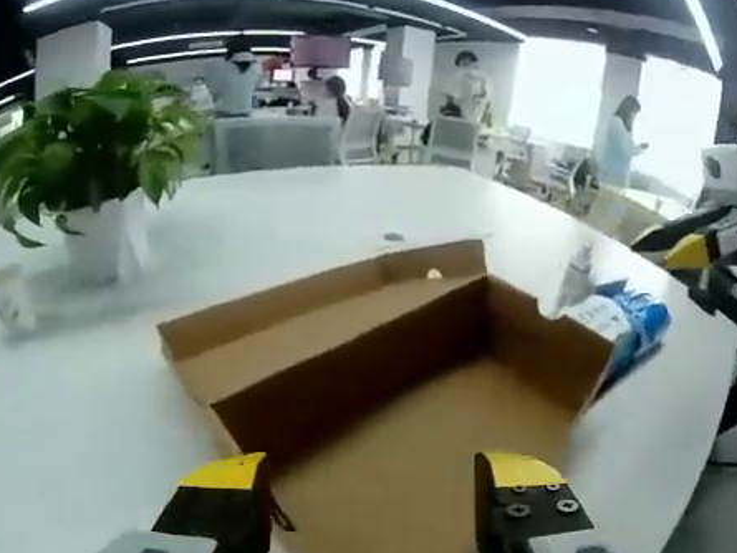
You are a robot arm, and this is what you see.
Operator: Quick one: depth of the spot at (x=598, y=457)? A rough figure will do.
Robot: Depth: 0.25 metres.
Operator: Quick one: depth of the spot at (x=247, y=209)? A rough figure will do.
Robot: Depth: 0.71 metres.
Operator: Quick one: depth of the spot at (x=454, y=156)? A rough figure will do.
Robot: Depth: 2.81 metres.
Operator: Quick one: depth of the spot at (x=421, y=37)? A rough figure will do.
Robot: Depth: 4.94 metres.
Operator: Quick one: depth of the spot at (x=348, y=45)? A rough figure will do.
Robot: Depth: 3.00 metres.
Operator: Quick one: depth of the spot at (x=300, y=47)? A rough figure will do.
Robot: Depth: 2.84 metres.
